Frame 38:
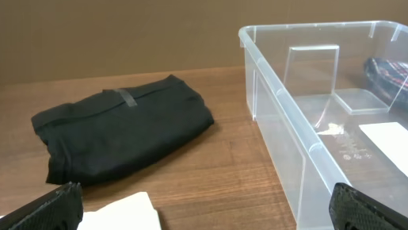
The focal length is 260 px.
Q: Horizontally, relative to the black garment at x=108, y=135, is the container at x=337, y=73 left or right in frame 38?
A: right
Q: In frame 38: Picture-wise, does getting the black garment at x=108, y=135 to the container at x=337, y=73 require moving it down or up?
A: up
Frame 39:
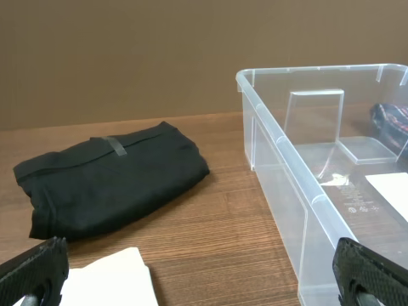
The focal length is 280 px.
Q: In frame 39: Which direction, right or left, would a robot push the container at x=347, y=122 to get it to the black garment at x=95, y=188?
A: left
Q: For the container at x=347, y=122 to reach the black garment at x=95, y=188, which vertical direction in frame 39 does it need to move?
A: down
